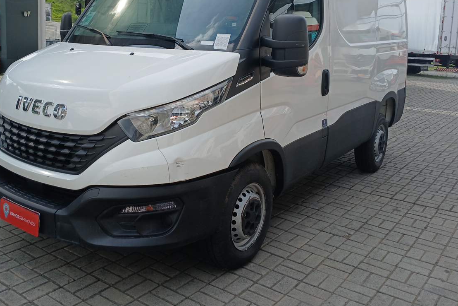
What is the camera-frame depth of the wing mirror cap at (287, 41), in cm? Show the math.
Edge pixels: (284, 14), (284, 76)
Physical span parallel to the image plane ≈ 36.8 cm
Span in the image = 76 - 14 = 62 px
Focal length ≈ 450 px
Depth = focal length · physical span / span in the image = 450 · 36.8 / 62 = 267.1 cm
